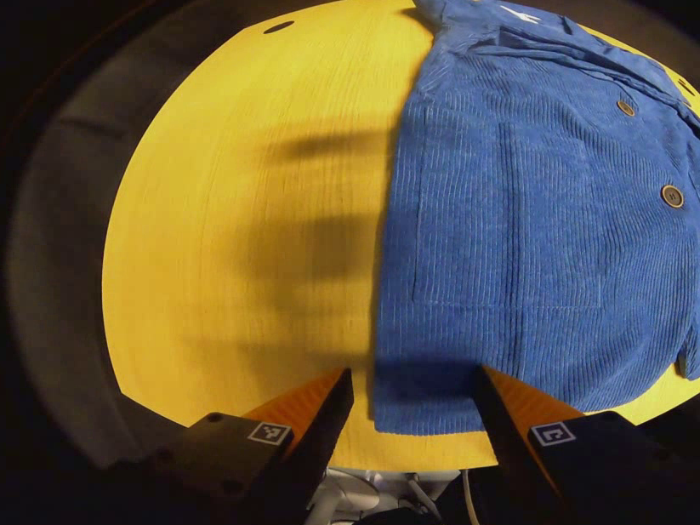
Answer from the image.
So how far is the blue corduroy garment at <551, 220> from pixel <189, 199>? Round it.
Close to 29 centimetres.
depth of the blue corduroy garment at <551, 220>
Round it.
The camera is 13 centimetres from the blue corduroy garment at <551, 220>.
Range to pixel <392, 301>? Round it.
Somewhere near 15 centimetres.
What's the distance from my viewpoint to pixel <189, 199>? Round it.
It's about 22 centimetres away.
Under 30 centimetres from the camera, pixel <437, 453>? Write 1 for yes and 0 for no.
1
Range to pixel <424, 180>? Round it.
Maybe 15 centimetres.
